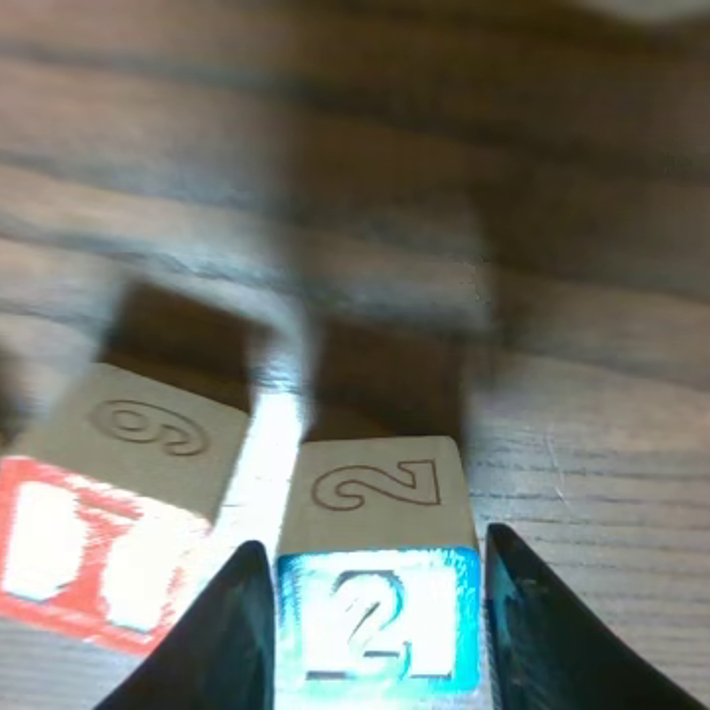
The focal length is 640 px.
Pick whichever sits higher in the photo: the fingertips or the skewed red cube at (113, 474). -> the skewed red cube at (113, 474)
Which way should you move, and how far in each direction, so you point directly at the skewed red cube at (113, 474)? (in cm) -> 3.4 cm to the left, 1.8 cm up
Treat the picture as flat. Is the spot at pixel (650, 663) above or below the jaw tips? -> below
